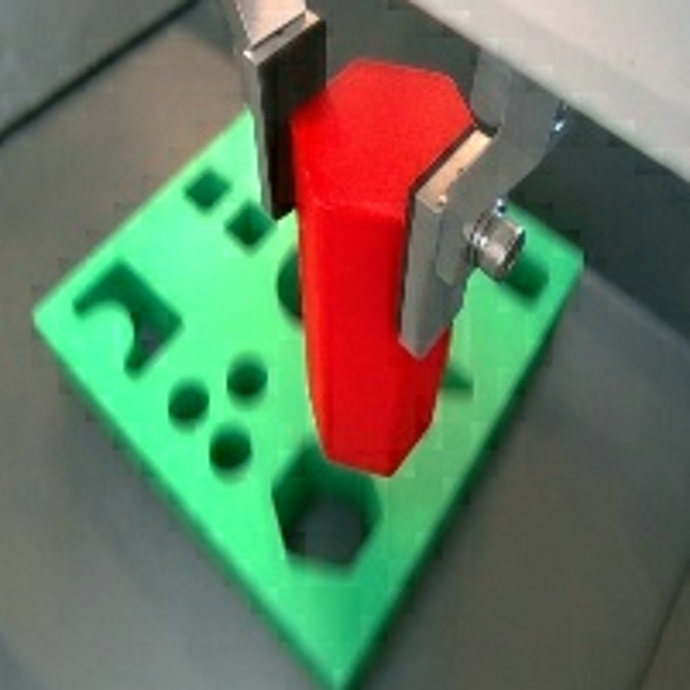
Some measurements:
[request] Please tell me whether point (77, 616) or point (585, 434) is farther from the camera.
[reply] Point (585, 434)
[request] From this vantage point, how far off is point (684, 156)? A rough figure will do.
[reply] ~7 centimeters
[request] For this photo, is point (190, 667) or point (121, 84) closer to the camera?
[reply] Point (190, 667)
